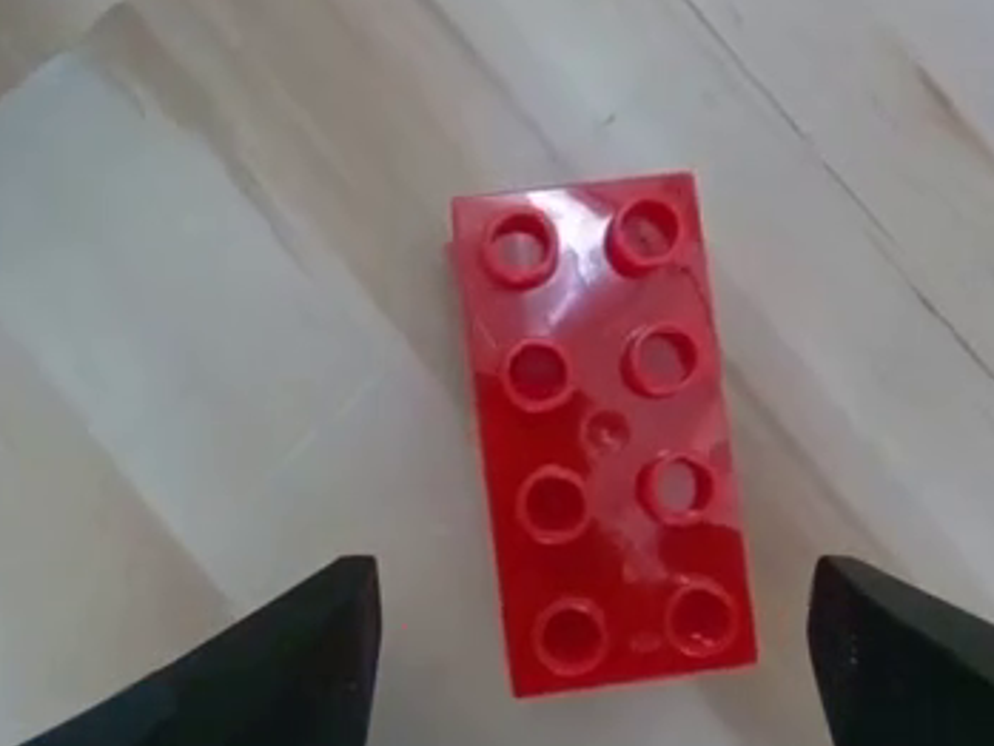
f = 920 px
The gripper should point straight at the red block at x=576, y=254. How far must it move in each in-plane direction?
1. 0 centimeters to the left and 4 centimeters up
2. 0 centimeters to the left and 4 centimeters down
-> 1
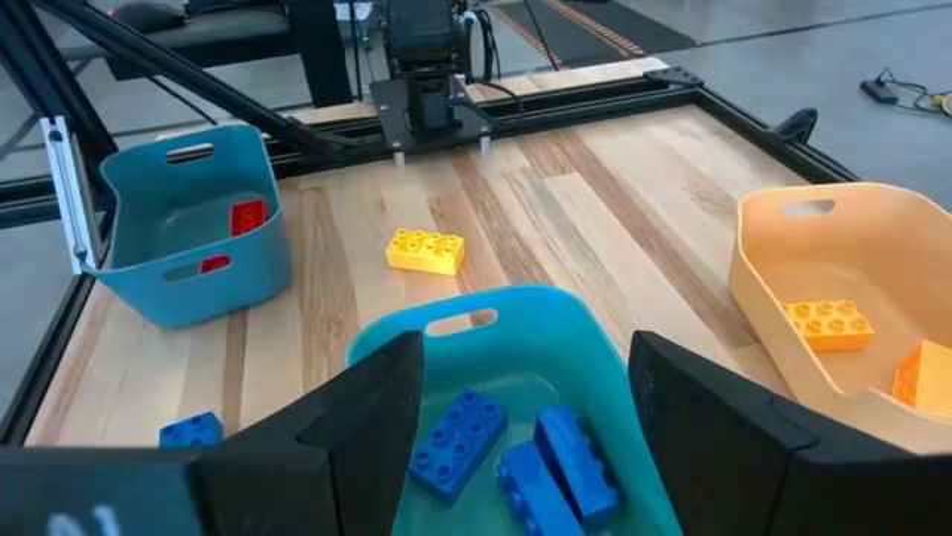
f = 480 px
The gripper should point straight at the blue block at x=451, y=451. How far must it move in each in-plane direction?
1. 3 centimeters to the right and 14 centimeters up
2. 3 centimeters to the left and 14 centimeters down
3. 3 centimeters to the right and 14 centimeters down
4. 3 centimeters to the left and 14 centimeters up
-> 2
